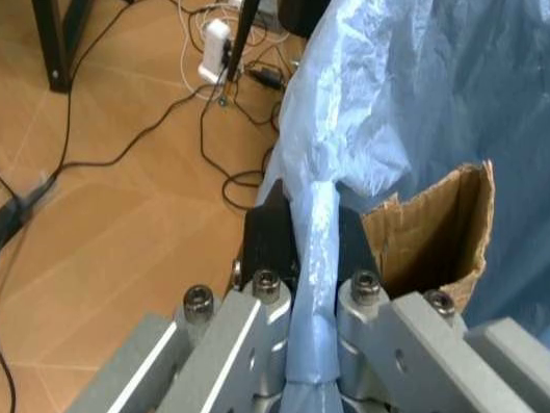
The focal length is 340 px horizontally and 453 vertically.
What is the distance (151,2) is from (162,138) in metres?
0.598

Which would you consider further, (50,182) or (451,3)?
(50,182)

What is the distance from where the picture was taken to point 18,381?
69.8 cm

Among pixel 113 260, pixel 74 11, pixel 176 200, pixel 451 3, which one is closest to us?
pixel 451 3

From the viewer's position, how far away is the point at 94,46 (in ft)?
3.939

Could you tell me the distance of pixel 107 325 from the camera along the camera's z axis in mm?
797

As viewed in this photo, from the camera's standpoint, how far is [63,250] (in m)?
0.846

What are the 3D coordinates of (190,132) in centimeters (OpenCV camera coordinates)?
(-28.6, -18.9, 114.3)

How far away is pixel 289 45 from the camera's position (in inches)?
61.17

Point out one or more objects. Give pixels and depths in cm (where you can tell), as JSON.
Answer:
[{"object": "floor", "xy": [95, 135], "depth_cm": 102.8}, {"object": "bulging light-blue bag", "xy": [438, 73]}]

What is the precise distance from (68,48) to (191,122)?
44.0 centimetres

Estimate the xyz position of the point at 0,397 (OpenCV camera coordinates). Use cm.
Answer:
(-56.1, 29.3, 67.9)

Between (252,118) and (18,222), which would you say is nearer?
(18,222)

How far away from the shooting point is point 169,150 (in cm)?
108.4

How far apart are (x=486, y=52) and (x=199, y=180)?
96.9cm

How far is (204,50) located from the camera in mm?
1364

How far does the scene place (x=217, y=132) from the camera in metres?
1.179
